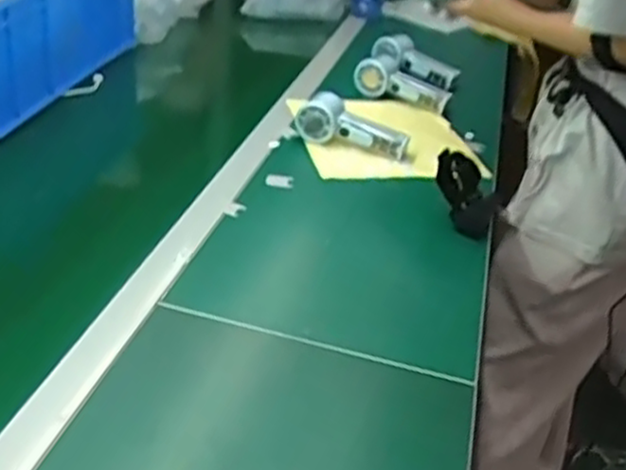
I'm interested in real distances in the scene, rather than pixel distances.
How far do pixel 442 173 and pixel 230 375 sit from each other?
41.7 centimetres

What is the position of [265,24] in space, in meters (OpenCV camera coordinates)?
(-0.111, -0.493, 1.756)

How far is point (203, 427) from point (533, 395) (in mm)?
708

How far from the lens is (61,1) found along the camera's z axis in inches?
43.14

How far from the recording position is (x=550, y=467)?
1420mm

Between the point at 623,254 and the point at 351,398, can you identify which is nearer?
the point at 351,398

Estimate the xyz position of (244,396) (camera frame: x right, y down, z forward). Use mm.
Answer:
(-54, 127, 591)

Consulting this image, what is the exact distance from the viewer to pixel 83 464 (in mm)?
537

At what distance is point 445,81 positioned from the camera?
1412 mm

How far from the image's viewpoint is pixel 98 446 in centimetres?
55.2

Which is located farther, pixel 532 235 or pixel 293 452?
pixel 532 235

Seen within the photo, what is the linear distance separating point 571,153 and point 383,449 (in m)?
0.58

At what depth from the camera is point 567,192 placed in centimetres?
107.5

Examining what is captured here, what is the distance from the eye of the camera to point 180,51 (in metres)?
1.51

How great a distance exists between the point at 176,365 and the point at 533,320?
58.4 centimetres

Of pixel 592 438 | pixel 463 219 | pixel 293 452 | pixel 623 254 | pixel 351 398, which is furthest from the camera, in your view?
pixel 592 438

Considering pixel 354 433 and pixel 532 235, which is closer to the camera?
pixel 354 433

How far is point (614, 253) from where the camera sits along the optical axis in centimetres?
102.0

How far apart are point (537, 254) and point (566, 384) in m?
0.30

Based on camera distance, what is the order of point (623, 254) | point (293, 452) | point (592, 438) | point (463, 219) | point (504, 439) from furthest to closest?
point (592, 438), point (504, 439), point (623, 254), point (463, 219), point (293, 452)

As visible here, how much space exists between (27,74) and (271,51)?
32.29 inches

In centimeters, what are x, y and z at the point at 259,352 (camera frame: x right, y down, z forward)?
(-4.6, 10.1, 64.4)

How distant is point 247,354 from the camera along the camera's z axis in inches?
25.14
